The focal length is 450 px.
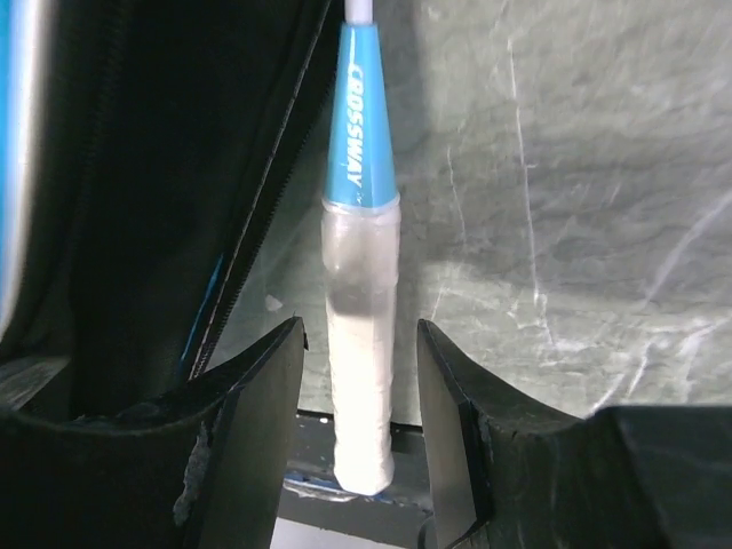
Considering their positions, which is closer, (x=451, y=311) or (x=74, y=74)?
(x=74, y=74)

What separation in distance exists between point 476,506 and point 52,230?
95 millimetres

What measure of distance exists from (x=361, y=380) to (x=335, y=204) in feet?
0.244

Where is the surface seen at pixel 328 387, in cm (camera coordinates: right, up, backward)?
(-2.4, -5.9, -23.1)

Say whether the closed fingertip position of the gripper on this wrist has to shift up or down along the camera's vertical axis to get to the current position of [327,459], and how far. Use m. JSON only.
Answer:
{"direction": "down", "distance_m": 0.092}

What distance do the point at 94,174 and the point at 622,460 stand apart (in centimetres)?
10.6

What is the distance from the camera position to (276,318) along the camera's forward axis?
21.6 cm

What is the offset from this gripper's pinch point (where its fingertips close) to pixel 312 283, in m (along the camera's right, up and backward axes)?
(-0.022, 0.014, -0.047)

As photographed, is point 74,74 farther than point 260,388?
No

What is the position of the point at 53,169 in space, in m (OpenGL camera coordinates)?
(-0.059, 0.019, -0.082)

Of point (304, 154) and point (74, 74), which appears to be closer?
point (74, 74)

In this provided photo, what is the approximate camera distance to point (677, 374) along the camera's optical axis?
16.2 centimetres

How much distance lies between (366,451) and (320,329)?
0.191ft

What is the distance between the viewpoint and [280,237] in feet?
0.618

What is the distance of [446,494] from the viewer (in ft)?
0.279

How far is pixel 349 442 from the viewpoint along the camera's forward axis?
0.655ft

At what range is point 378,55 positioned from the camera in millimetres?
119

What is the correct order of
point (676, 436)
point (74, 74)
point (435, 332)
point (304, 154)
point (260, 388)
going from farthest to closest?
point (304, 154)
point (435, 332)
point (260, 388)
point (74, 74)
point (676, 436)

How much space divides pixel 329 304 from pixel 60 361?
3.20 inches

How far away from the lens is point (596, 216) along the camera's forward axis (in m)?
0.141

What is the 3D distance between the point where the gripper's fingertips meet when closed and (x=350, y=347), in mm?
19

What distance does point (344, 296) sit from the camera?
153 millimetres

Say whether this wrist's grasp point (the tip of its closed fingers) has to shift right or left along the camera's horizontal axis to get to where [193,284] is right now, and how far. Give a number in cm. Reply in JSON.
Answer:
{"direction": "left", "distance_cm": 5.4}

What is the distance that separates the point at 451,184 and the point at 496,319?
5.8 centimetres

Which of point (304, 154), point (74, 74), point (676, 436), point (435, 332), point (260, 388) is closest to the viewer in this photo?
point (676, 436)

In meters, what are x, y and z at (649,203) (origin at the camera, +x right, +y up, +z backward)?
(0.083, 0.021, -0.134)

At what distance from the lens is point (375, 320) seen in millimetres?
159
